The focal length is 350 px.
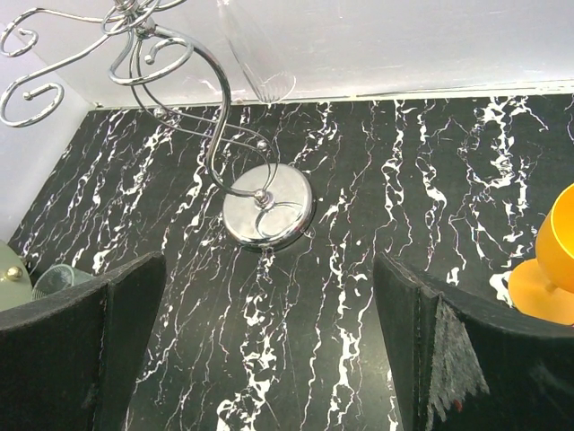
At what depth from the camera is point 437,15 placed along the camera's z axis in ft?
1.552

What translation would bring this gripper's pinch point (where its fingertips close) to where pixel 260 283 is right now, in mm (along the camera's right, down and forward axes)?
(-30, 72, 341)

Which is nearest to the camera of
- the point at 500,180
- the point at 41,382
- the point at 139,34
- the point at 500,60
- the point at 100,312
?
the point at 41,382

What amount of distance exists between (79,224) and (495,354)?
0.735 meters

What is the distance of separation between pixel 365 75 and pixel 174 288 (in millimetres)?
456

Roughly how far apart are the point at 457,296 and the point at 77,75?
0.920 m

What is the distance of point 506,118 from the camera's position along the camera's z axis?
49.2 centimetres

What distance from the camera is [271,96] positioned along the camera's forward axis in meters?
0.658

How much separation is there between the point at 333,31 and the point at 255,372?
495mm

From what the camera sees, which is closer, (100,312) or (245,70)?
(100,312)

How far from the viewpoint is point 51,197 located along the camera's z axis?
2.384 ft

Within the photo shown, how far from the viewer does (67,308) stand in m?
0.082

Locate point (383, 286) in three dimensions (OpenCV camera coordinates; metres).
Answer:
(0.037, 0.026, 0.135)

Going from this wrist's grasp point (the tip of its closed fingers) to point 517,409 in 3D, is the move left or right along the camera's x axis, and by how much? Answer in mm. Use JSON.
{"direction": "right", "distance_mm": 51}

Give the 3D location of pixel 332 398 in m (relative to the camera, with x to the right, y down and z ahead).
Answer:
(0.050, 0.202, 0.395)

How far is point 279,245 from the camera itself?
1.645ft

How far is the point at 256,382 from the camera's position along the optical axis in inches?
16.87

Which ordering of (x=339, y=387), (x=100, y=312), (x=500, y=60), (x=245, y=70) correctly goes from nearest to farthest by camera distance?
(x=100, y=312) → (x=339, y=387) → (x=500, y=60) → (x=245, y=70)

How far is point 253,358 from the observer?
444 millimetres

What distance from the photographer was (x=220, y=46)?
0.612 m

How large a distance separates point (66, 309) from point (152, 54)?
0.190 metres

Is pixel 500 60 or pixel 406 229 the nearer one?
pixel 406 229

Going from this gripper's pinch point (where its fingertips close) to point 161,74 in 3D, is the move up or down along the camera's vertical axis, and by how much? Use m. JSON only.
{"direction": "up", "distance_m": 0.103}

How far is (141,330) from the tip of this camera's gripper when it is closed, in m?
0.055

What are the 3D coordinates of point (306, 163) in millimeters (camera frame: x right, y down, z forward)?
(30, -87, 563)

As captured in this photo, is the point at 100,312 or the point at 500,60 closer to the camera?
the point at 100,312

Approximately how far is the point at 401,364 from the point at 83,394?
0.303 ft
